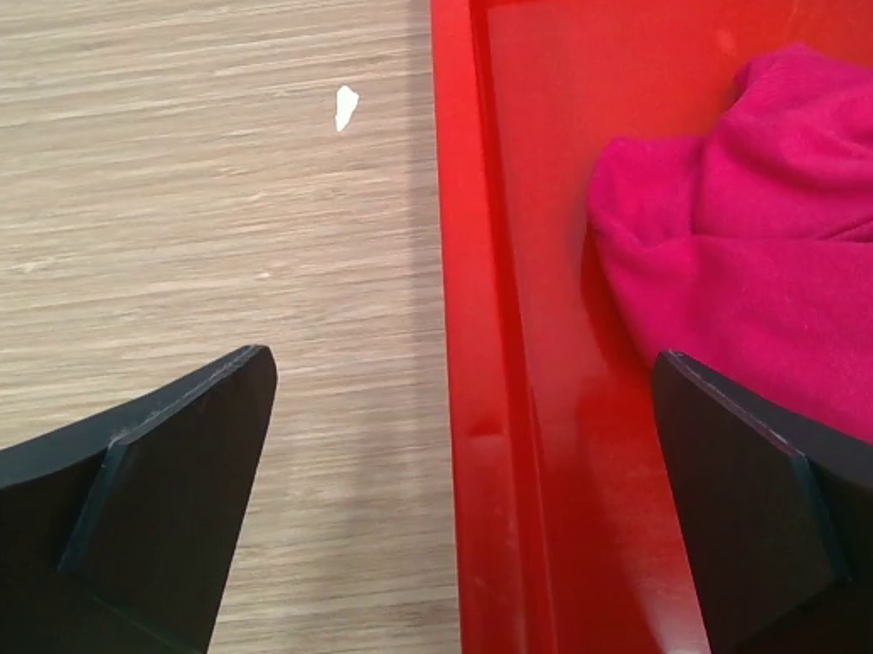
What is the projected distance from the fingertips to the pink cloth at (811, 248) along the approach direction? 0.059 metres
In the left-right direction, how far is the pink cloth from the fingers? 0.109 metres right
